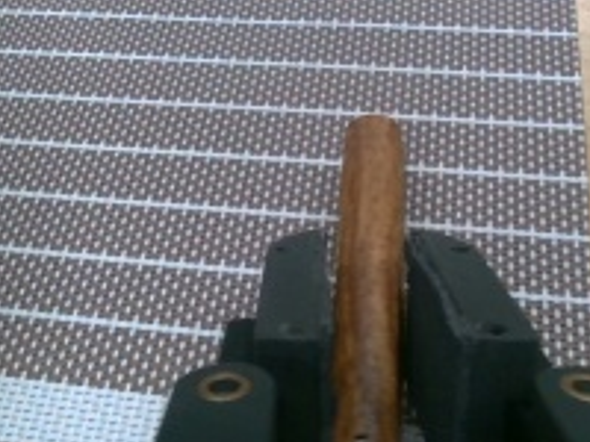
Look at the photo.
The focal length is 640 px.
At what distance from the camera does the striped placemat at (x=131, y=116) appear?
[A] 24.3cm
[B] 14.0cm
B

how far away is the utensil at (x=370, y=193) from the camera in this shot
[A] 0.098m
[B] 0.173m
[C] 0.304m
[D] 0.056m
A

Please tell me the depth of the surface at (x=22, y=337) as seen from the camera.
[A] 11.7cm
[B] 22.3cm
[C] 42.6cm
A

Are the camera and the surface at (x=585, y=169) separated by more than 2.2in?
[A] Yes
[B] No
A

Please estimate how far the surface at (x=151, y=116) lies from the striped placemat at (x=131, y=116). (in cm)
0.5cm

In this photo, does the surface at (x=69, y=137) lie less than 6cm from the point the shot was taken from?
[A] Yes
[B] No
B

